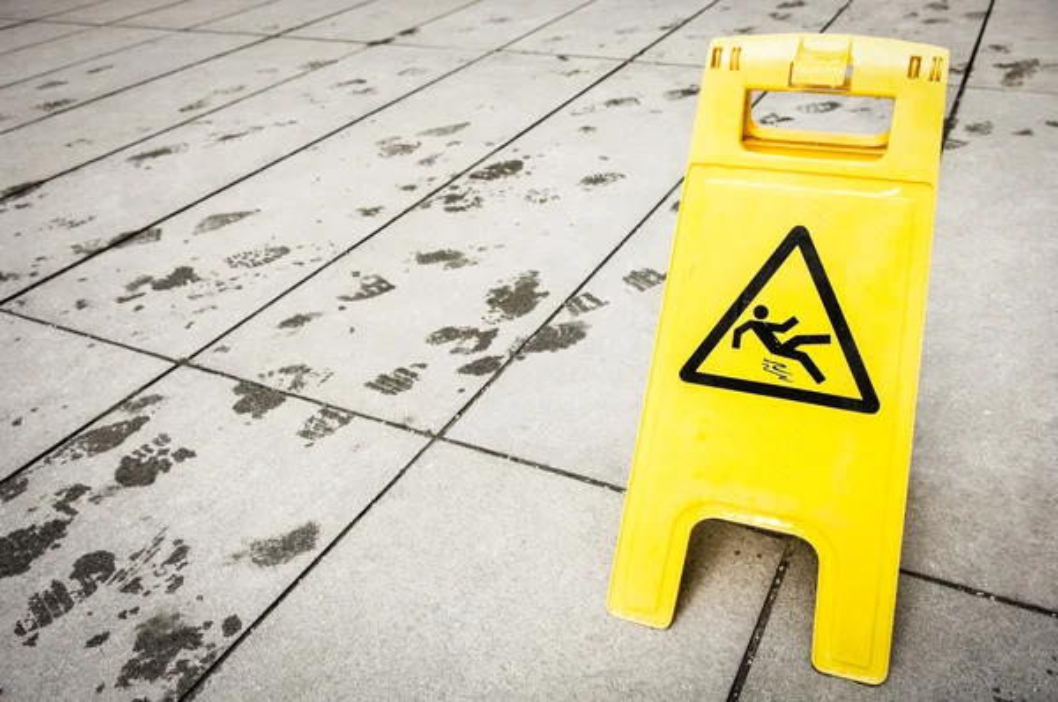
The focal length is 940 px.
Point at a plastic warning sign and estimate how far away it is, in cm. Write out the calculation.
Location: (794, 337)
Opposite edges: (815, 665), (831, 36)
Size in pixels = sqrt((831 - 815)^2 + (665 - 36)^2) = 629 px
Real size ≈ 58.0 cm
Distance from the camera = focal length * real size / size in pixels = 940 * 58.0 / 629 = 86.7 cm
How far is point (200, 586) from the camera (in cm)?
106.8
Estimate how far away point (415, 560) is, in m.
1.07
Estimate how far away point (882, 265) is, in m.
0.83
